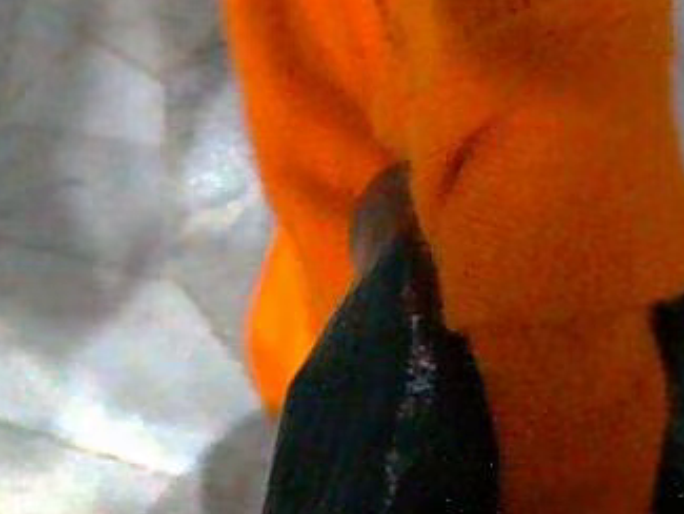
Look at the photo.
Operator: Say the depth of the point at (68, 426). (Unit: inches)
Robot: 30.4 in
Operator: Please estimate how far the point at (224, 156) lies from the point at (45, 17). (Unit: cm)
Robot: 25.4 cm
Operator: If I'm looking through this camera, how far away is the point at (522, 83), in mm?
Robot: 60 mm
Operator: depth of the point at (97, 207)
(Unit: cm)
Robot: 83.1 cm
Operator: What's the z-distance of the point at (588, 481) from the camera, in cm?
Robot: 5.9 cm
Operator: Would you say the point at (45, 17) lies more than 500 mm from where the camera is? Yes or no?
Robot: Yes
